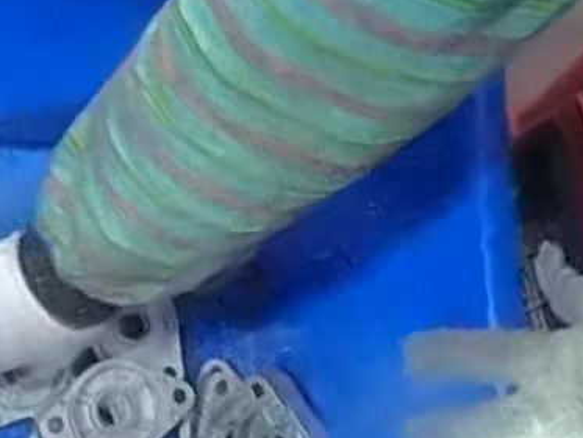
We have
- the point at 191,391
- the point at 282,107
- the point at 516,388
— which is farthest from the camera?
the point at 191,391

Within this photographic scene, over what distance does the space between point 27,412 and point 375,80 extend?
0.371m

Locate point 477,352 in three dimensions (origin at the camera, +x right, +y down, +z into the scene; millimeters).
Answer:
(81, 59, 417)

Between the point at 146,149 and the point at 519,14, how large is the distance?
0.499 feet

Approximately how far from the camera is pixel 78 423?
0.573 metres

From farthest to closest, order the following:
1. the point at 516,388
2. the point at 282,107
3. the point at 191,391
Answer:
the point at 191,391
the point at 516,388
the point at 282,107

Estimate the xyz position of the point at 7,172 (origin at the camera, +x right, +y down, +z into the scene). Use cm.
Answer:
(-19.7, -3.2, 62.7)

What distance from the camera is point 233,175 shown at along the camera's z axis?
36.2cm

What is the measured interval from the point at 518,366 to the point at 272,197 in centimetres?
13.3

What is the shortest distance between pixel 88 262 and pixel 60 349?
12.7 cm

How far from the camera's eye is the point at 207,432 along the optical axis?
60.0 cm

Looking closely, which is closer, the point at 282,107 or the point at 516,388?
the point at 282,107

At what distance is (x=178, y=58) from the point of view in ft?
1.122

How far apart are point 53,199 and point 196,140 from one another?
0.110 metres

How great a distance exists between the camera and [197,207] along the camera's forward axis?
0.374 meters

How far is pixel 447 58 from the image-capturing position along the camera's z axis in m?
0.299

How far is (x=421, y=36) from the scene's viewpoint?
0.293m

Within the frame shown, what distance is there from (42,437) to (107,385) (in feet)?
0.168

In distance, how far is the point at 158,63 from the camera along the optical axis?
346mm

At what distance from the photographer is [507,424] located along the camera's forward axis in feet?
1.325

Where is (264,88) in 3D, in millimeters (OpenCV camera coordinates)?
(-9, -45, 323)
